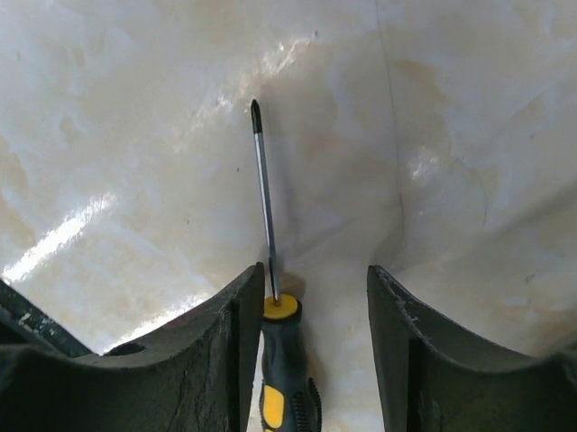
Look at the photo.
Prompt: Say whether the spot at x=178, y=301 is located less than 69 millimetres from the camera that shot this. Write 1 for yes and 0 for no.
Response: 0

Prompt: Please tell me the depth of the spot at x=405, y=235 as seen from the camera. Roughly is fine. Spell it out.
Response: one hundred forty millimetres

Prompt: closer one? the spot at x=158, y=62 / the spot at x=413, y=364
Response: the spot at x=413, y=364

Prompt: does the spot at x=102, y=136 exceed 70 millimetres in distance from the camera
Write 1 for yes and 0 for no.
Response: 1

